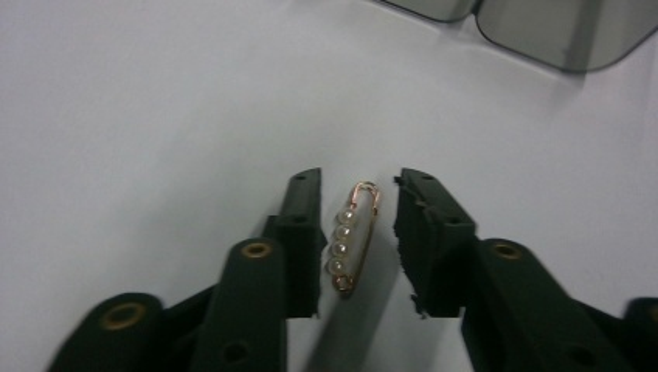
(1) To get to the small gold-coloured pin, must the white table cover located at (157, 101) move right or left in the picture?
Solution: right
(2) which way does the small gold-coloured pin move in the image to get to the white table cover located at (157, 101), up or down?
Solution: up
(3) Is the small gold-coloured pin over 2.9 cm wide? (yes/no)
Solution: no
